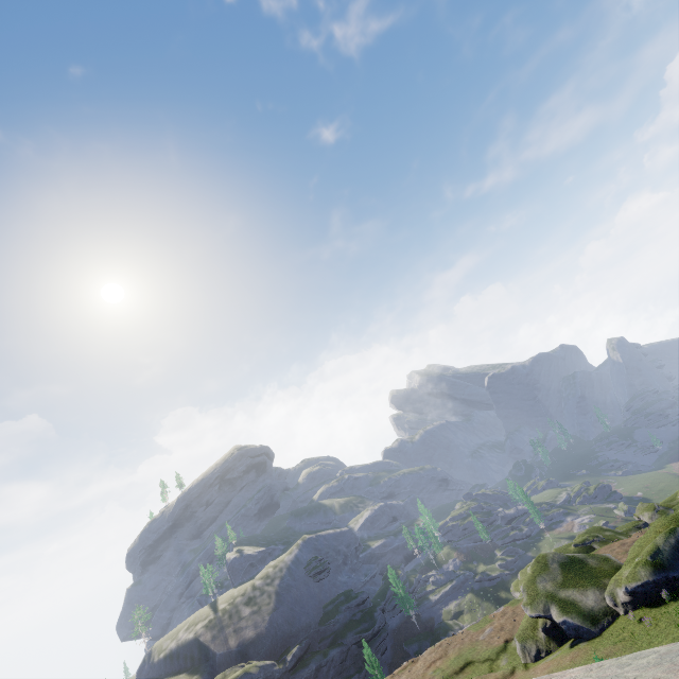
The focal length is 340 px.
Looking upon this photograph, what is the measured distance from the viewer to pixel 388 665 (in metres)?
79.9

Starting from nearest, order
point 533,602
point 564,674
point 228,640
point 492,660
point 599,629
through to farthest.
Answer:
point 564,674 → point 599,629 → point 533,602 → point 492,660 → point 228,640

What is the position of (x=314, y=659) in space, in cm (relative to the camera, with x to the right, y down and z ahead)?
(-542, 6955, 7381)

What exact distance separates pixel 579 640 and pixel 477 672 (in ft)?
49.0

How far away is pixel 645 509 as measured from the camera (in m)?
52.7

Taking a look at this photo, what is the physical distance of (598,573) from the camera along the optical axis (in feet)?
99.5

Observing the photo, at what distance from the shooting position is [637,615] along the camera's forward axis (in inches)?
1004

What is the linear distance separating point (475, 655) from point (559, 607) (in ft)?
53.9

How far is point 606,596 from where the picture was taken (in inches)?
1095

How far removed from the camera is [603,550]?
4575 centimetres

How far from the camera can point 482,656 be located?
3800 centimetres

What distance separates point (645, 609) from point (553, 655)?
8.71 m

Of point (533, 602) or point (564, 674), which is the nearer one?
point (564, 674)

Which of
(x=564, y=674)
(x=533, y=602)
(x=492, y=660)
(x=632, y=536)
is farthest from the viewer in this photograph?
(x=632, y=536)

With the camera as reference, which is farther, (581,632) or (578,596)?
(578,596)

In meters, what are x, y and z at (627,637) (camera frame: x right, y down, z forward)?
(20.77, 21.46, 24.48)

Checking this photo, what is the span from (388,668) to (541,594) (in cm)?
7297

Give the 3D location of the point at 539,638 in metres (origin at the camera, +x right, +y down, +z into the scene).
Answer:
(18.01, 26.90, 30.58)

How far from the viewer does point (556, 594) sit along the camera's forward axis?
30.1 m

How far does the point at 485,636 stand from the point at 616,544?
21821 mm

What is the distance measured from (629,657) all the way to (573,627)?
37.5 m

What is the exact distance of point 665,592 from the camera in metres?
24.8

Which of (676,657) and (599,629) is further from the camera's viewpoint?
(599,629)
